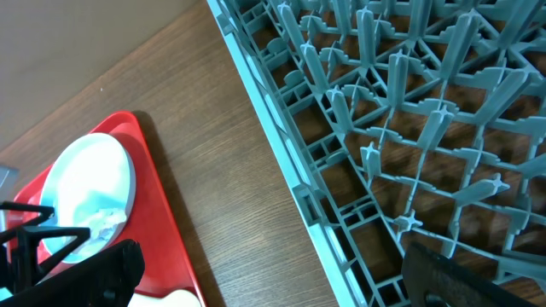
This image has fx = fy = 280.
Query: depth of the light blue bowl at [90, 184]
Result: 16.1 inches
Query: To get my fingers lined up with the light blue bowl, which way and how far do I move sideways?
Result: Left: 10.6 inches
